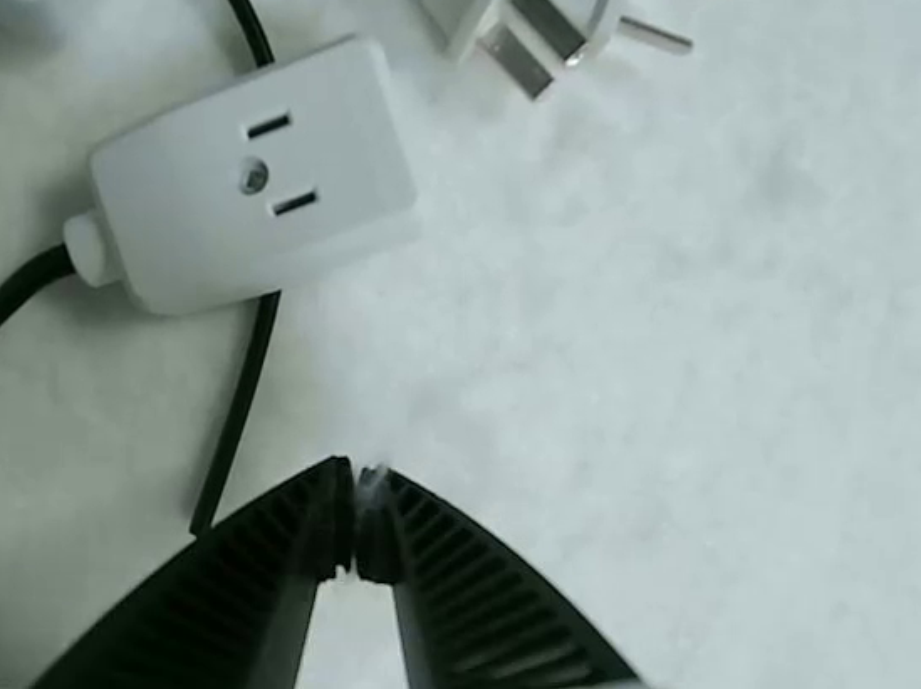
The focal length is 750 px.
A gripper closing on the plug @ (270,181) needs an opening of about 1.1 inches.
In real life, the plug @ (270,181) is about 2.0 inches long.
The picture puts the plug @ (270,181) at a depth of 4.2 inches.
